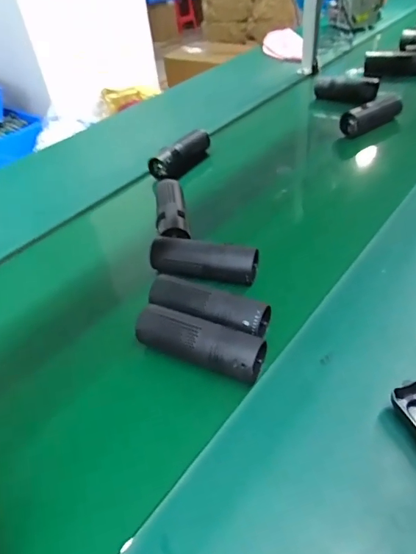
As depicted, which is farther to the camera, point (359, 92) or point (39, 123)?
point (39, 123)

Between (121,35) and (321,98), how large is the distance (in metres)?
1.224

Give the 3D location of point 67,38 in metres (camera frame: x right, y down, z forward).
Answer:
(-0.609, -1.037, 1.798)

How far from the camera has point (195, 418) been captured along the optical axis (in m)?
0.567

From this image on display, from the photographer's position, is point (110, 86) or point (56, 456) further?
point (110, 86)

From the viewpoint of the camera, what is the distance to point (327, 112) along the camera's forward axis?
1246 millimetres

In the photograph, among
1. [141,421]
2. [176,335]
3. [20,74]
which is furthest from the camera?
[20,74]

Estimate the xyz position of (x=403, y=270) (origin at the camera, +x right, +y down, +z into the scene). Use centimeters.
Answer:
(29.8, -1.1, 62.9)

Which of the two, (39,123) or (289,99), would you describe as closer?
(289,99)

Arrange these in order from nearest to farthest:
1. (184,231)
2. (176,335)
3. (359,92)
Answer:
(176,335)
(184,231)
(359,92)

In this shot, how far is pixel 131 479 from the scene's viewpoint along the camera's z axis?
1.810 ft

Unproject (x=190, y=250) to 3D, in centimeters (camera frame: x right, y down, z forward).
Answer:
(-2.6, -4.0, 62.4)

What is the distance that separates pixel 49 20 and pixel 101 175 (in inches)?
46.30

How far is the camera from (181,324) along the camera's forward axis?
20.41 inches

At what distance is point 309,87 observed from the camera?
4.527ft

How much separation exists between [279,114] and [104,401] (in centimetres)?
96.5

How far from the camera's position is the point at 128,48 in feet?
6.562

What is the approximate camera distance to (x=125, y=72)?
2003 millimetres

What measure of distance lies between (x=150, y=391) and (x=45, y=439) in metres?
0.151

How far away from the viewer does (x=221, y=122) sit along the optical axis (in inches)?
44.96

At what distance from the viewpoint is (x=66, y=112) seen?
1.789 m

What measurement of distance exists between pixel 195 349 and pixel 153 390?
0.126 m

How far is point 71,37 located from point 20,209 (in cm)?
131.2
